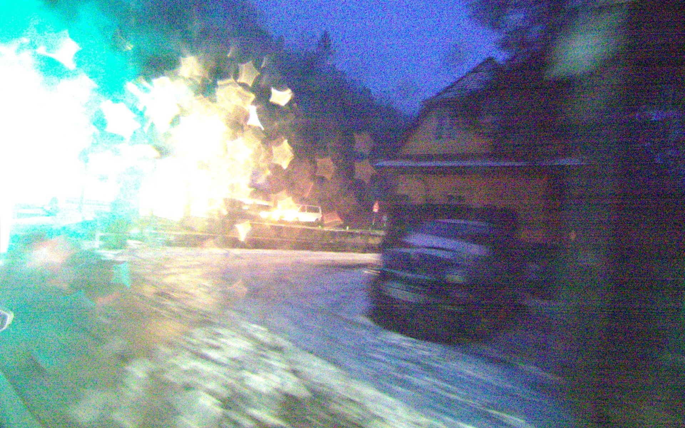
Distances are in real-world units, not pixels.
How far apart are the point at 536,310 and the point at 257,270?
6.28m

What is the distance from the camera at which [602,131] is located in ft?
7.02

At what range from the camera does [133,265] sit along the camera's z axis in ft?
25.2

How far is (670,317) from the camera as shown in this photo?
2.15 metres

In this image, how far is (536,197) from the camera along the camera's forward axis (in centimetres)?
1105

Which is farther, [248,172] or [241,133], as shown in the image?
[241,133]

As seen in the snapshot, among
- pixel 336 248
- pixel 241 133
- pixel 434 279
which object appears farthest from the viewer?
pixel 241 133

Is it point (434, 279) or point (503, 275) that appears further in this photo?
point (503, 275)

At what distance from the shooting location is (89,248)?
30.3 feet

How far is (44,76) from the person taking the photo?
7.52m

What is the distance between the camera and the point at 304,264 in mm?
11269

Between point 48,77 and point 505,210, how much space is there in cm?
1260

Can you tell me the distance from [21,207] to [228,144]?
44007mm

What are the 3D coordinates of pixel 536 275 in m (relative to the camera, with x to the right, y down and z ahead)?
(4.66, 1.22, 8.53)

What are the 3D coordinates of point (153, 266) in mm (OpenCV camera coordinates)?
(-4262, 919, 7877)

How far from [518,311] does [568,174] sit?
219 inches

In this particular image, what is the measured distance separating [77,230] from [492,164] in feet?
50.6

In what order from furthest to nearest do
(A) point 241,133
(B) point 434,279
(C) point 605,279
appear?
(A) point 241,133 > (C) point 605,279 > (B) point 434,279

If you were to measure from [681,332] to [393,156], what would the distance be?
1247 cm

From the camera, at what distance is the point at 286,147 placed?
55.4 metres

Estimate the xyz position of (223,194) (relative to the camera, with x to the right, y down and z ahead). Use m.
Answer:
(-13.72, -3.20, 40.24)

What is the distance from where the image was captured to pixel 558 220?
13954mm

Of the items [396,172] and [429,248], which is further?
[396,172]
